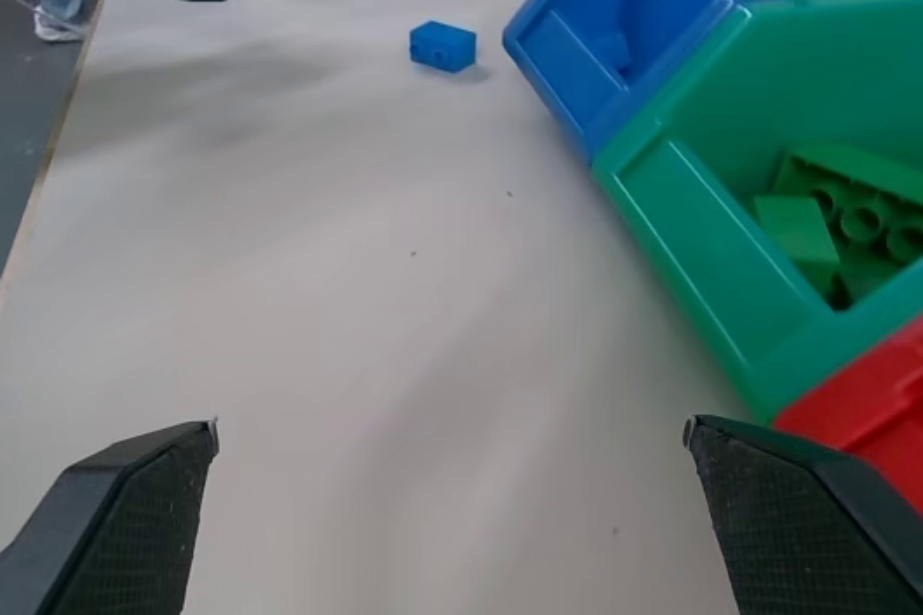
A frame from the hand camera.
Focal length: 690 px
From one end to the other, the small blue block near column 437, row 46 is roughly 35 mm.
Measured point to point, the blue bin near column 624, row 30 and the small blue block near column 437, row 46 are 96 mm apart.
